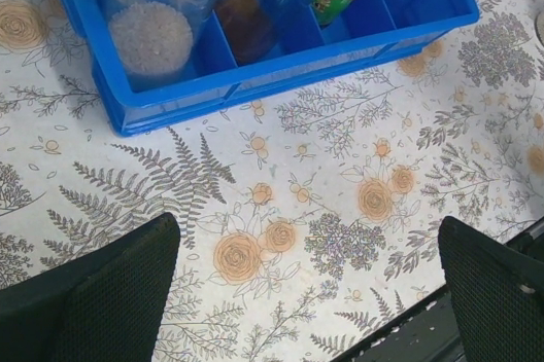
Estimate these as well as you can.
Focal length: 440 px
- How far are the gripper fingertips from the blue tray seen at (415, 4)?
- 15.8 inches
